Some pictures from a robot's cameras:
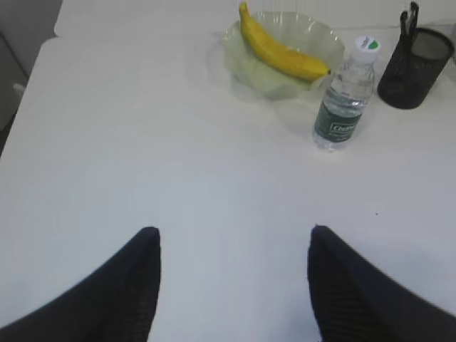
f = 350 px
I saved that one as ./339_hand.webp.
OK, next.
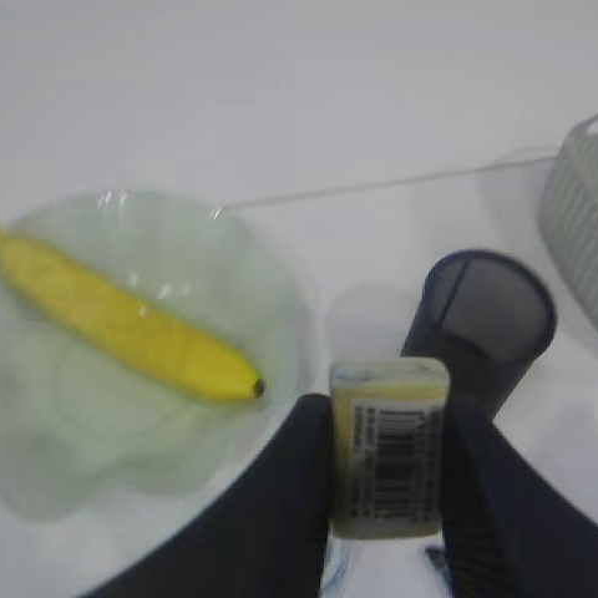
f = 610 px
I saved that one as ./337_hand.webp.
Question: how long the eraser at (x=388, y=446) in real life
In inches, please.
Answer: 1.3

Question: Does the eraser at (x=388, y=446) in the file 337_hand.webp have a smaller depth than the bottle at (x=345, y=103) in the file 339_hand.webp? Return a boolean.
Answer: True

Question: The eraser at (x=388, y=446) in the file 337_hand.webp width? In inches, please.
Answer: 0.7

